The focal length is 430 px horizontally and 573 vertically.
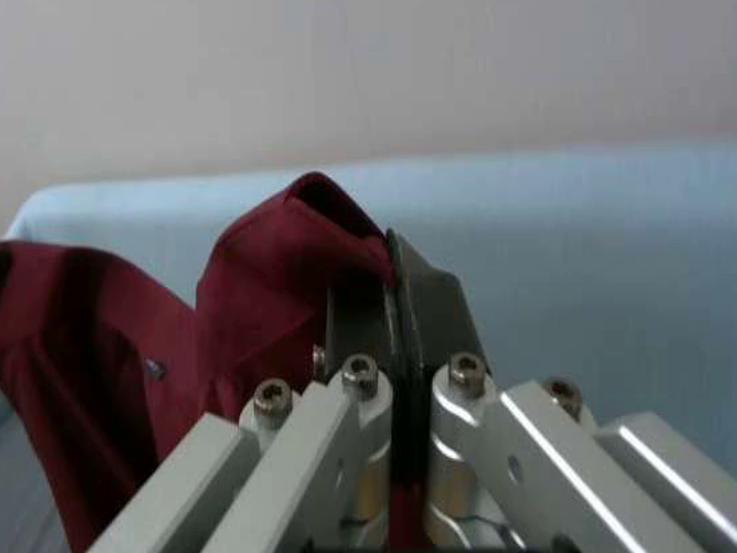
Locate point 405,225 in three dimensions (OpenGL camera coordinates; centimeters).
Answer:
(5.0, 5.3, -60.4)

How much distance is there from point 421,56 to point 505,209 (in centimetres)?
26.2

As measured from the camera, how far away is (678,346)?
0.53 metres

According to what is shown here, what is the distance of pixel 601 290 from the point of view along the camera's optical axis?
0.53 m

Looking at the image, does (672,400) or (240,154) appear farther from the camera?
(240,154)

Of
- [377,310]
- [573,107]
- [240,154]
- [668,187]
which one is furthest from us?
[240,154]

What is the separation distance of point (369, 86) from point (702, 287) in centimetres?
51.6

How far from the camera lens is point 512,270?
0.57m

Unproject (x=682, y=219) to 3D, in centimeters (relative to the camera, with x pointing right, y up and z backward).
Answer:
(32.5, 4.4, -46.3)

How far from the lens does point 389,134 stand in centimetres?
78.8

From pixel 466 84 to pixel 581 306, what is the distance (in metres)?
0.31

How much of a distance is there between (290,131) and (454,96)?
1.109 feet

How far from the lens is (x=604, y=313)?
1.788 feet

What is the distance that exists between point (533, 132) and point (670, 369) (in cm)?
31.1

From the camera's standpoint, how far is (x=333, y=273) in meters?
0.13

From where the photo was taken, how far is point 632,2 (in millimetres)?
555

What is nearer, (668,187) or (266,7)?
(668,187)

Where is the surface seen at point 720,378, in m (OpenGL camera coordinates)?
(0.409, -0.089, -0.524)

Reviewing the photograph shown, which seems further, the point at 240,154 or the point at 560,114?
the point at 240,154

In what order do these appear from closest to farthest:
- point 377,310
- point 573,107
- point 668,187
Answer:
point 377,310 < point 668,187 < point 573,107

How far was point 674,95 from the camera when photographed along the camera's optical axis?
23.36 inches

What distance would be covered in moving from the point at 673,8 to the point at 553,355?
13.99 inches

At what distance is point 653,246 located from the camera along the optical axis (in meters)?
0.48
